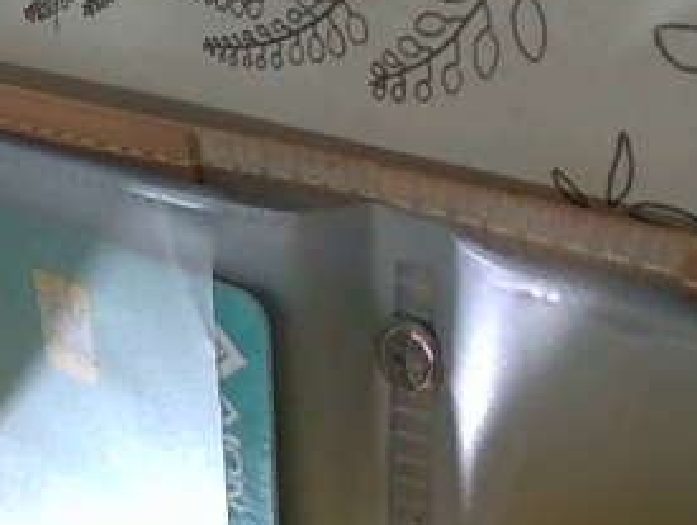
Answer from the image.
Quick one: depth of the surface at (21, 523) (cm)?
That's 12.0cm.
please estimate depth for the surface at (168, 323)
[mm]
Roughly 89mm.
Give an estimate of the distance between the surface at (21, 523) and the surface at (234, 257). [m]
I get 0.058m.
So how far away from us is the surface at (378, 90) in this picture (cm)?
8.1cm or so.
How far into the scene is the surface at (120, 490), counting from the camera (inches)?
4.1in, roughly.
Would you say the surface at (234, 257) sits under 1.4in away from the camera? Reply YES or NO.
NO
